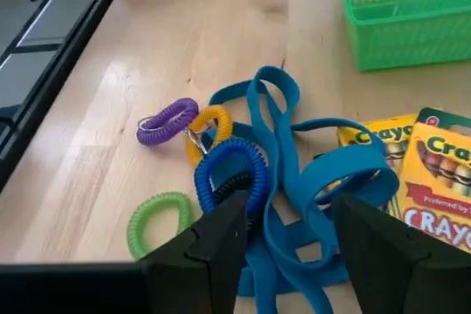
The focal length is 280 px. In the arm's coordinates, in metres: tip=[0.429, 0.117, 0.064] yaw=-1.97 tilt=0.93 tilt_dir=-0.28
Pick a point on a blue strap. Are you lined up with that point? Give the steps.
Blue strap: at (276, 274)
Where the gripper would land if it went straight down: (304, 252)
Gap right in the picture ≈ -0.016 m
Gap up in the picture ≈ -0.014 m
Picture right, in the arm's axes = (cos(yaw), sin(yaw)) = (cos(-1.97), sin(-1.97)) = (-0.389, -0.921)
Picture up, in the arm's axes = (-sin(yaw), cos(yaw)) = (0.921, -0.389)
Move = gap right * picture right + gap up * picture up = -0.016 * (-0.389, -0.921) + (-0.014) * (0.921, -0.389) = (-0.007, 0.020) m
Target = tip + move = (0.429, 0.117) + (-0.007, 0.020) = (0.422, 0.137) m
Distance to move = sqrt((-0.007)^2 + 0.020^2) = 0.021 m
Lined up (within 0.02 m)? 0.021 >= 0.02, so no
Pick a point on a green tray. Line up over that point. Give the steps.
Green tray: at (406, 31)
Where the gripper would land if it went straight down: (304, 252)
Gap right in the picture ≈ 0.084 m
Gap up in the picture ≈ 0.140 m
Picture right, in the arm's axes = (cos(yaw), sin(yaw)) = (cos(-1.97), sin(-1.97)) = (-0.389, -0.921)
Picture up, in the arm's axes = (-sin(yaw), cos(yaw)) = (0.921, -0.389)
Move = gap right * picture right + gap up * picture up = 0.084 * (-0.389, -0.921) + 0.140 * (0.921, -0.389) = (0.096, -0.132) m
Target = tip + move = (0.429, 0.117) + (0.096, -0.132) = (0.525, -0.015) m
Distance to move = sqrt(0.096^2 + (-0.132)^2) = 0.163 m
Lined up to begin with (within 0.02 m)? 0.163 >= 0.02, so no
